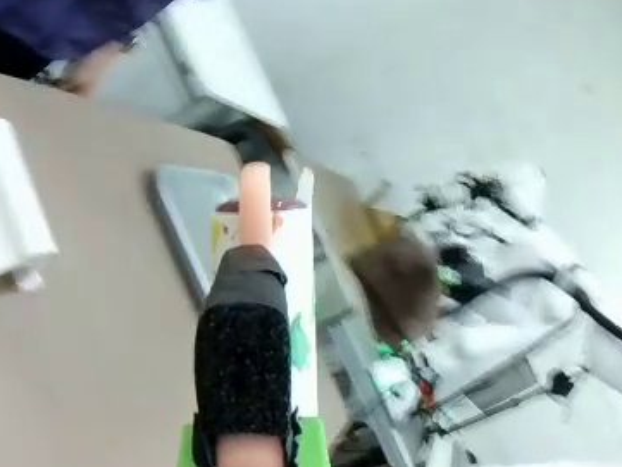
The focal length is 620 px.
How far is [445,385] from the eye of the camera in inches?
90.67

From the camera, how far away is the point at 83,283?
58.3 centimetres

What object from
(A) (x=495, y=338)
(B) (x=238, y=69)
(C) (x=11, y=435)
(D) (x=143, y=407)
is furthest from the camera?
(A) (x=495, y=338)

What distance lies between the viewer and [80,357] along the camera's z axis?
527 mm

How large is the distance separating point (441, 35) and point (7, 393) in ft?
12.881

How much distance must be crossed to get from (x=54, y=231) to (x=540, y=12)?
3840mm

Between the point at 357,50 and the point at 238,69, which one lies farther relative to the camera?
the point at 357,50

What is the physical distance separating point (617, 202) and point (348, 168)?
176.9 cm

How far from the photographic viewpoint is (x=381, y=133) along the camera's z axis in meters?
4.094

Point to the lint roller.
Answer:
(267, 226)

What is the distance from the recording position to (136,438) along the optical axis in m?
0.552

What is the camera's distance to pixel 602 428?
11.388 ft

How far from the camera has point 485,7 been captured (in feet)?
12.487

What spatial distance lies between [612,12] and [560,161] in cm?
104.3

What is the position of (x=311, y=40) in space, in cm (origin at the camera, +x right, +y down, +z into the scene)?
(1.5, -127.8, 399.2)

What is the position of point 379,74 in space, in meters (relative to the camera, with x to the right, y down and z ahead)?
(0.467, -1.061, 4.062)

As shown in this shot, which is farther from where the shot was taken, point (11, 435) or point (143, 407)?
point (143, 407)

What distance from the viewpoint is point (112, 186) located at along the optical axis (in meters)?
0.721
